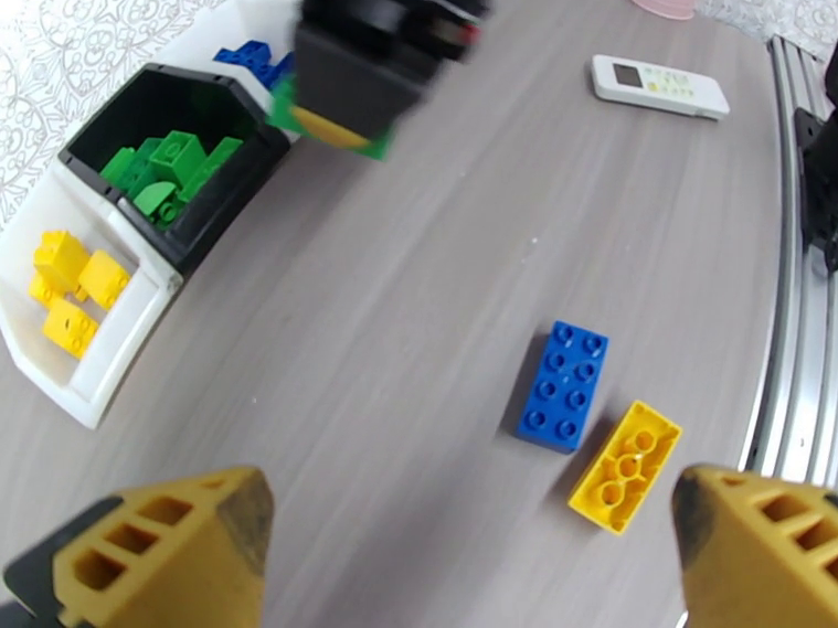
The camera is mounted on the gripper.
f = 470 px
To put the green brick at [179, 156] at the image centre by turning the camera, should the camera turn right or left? Left
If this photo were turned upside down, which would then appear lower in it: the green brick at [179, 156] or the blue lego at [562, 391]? The green brick
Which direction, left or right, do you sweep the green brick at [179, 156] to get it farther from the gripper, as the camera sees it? Left
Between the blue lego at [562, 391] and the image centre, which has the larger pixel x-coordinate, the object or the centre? The object
